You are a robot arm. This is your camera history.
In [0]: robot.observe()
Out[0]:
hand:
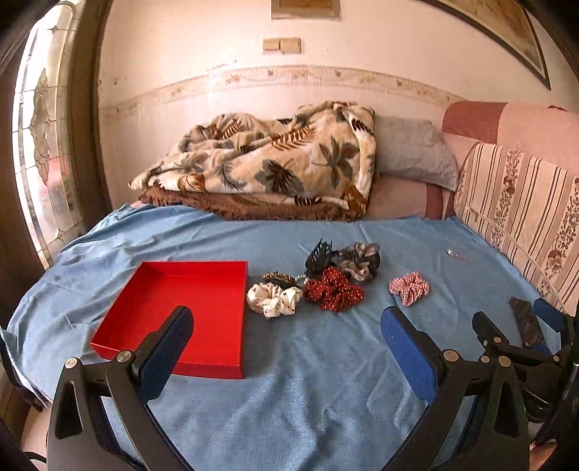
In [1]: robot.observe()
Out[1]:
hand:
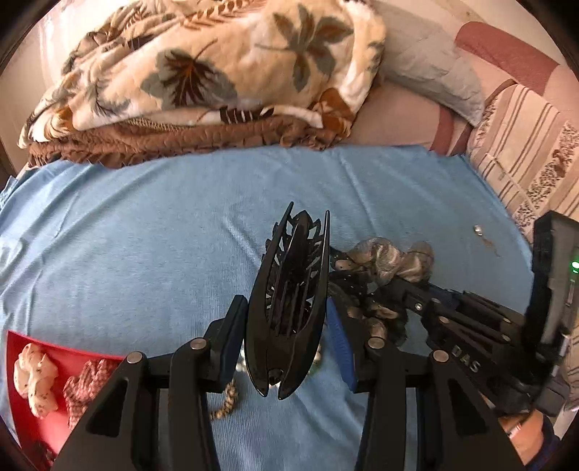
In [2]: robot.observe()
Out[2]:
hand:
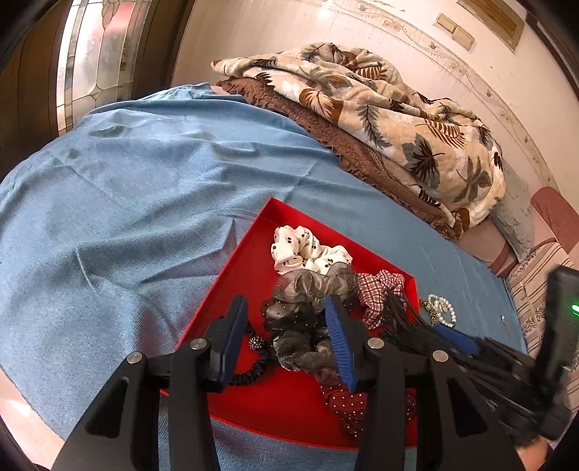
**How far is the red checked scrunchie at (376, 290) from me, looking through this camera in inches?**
Maybe 9.3 in.

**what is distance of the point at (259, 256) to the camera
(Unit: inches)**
9.4 in.

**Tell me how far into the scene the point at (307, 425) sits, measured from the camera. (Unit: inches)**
About 5.5 in.

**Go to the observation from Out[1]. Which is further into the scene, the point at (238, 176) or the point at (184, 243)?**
It's the point at (238, 176).

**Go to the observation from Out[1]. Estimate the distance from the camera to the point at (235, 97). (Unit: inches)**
The point at (235, 97) sits about 10.7 in away.

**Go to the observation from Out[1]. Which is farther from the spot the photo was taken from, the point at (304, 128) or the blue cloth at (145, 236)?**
It would be the point at (304, 128).

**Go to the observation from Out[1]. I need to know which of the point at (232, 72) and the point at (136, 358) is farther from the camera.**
The point at (232, 72) is more distant.

